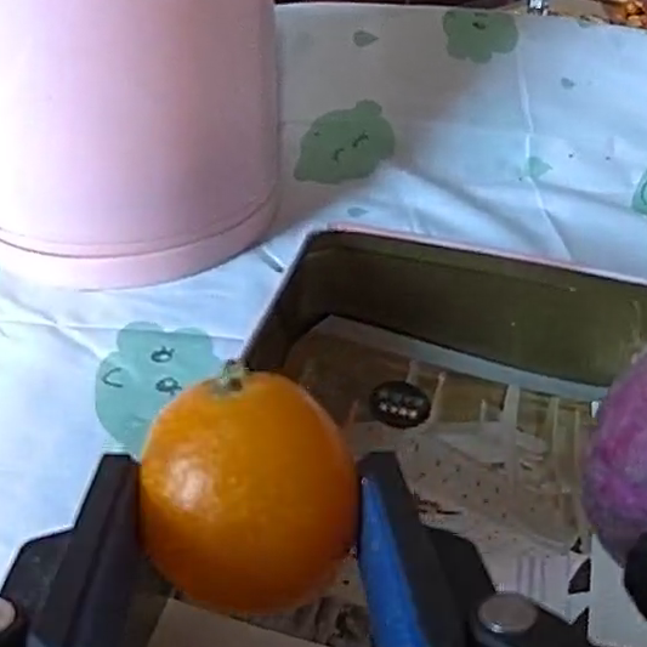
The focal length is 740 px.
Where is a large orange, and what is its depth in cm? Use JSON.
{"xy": [244, 466], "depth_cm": 10.4}
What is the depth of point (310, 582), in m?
0.105
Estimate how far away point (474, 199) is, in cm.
33.3
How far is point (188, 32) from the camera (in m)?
0.246
